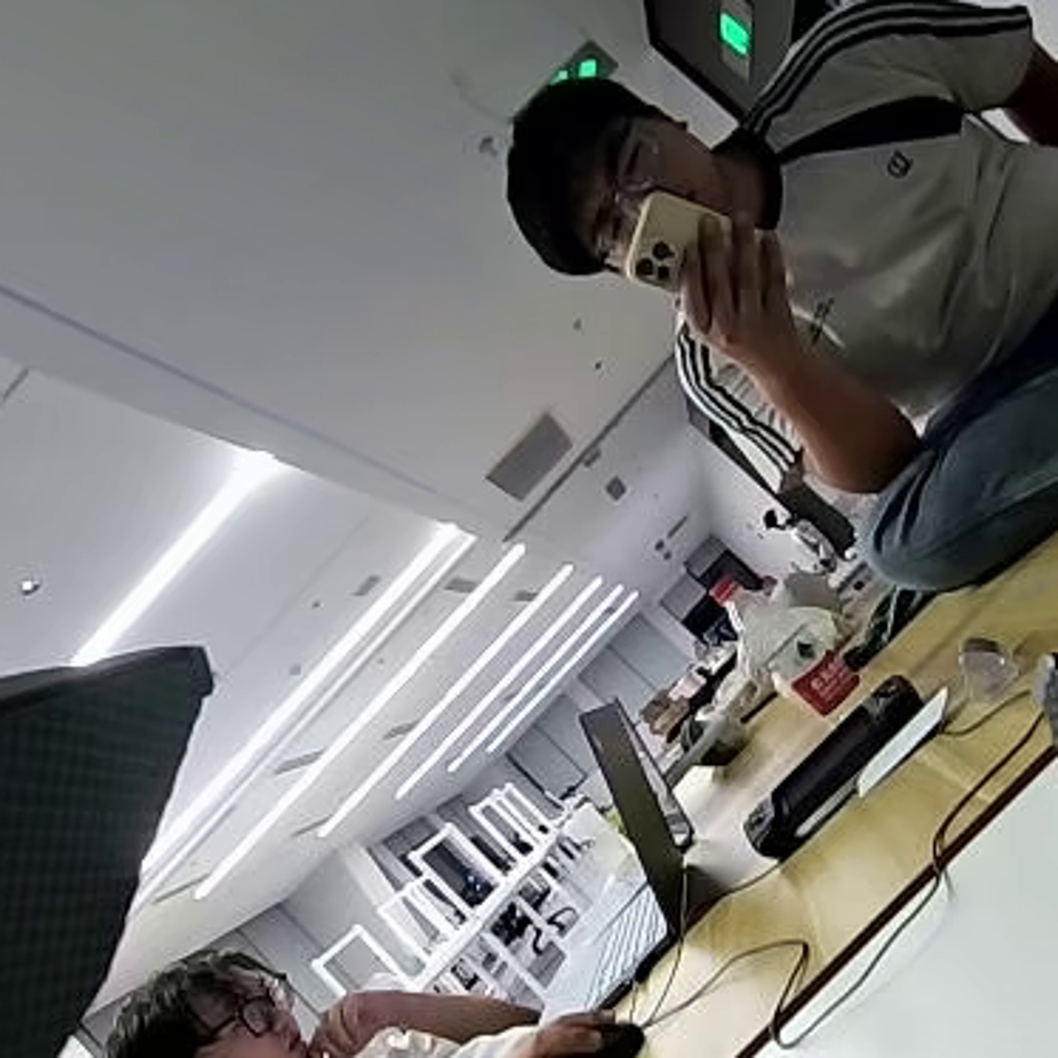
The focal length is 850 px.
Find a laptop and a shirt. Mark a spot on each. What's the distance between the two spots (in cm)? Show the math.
Laptop: at (662, 894), depth ≈ 84.2 cm
Shirt: at (928, 245), depth ≈ 96.3 cm
Difference in the image plane ≈ 75.5 cm
Depth difference = 96.3 - 84.2 = 12.1 cm
Straight-line distance = √(difference in the image plane² + depth difference²) = √(75.5² + 12.1²) = 76.5 cm
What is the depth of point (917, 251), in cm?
96.6
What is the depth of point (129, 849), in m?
0.079
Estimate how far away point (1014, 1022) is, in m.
0.308
